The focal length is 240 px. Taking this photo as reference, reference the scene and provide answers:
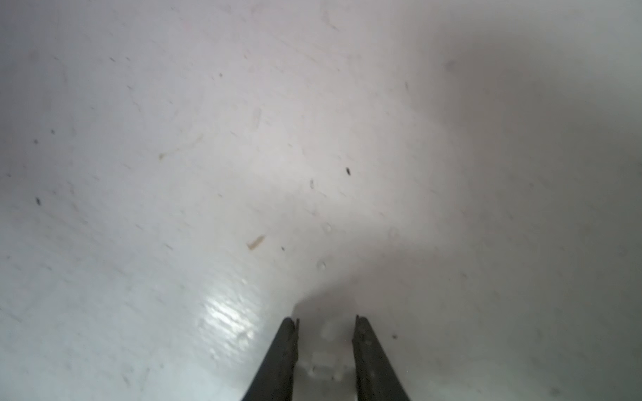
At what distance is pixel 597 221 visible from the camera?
3.86 inches

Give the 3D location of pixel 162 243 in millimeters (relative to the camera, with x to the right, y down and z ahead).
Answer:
(-63, 16, 97)

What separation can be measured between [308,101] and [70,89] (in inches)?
3.74

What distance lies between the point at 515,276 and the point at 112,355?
168mm

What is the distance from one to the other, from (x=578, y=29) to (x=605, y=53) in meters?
0.015

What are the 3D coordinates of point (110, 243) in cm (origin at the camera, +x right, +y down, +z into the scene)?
(-8.4, 1.6, 9.7)

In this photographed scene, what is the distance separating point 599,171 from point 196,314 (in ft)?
0.582

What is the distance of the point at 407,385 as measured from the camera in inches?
3.94

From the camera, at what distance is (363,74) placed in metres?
0.096

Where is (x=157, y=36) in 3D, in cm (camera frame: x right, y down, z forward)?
(-6.6, -6.2, 9.5)

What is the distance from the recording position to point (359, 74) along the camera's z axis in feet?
0.315

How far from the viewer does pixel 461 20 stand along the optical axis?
9.6 cm

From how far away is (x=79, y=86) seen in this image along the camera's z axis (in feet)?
0.313

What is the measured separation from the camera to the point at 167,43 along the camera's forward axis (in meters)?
0.095

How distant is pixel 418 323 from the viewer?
9.9 centimetres

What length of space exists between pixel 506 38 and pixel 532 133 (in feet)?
0.128

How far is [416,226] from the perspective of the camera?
9.8 centimetres
